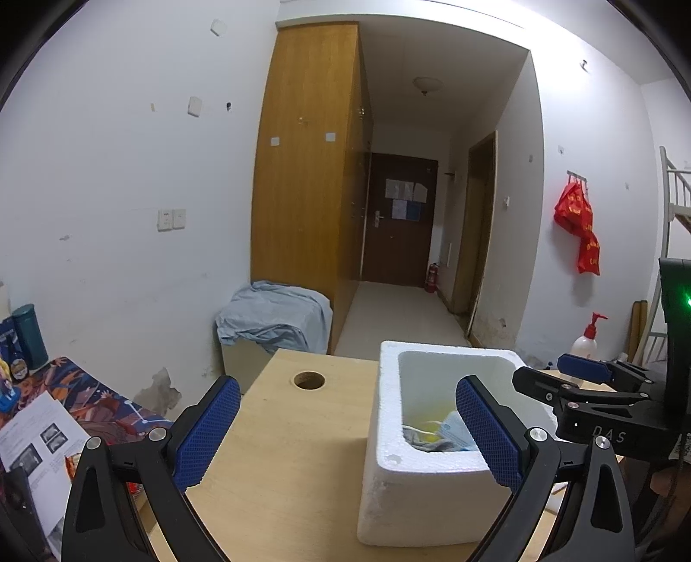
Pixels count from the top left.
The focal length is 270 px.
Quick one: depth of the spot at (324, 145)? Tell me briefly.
4.7 feet or so.

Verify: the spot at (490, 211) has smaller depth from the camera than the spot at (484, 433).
Nope.

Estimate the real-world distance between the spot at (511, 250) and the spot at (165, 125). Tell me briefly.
Around 7.3 feet.

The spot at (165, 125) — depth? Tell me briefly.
It's roughly 2.2 feet from the lens.

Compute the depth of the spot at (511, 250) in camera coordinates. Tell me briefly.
It's about 5.6 feet away.

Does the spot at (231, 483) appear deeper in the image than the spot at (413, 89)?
Nope.

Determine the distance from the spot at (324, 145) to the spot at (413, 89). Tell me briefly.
Approximately 5.8 feet.

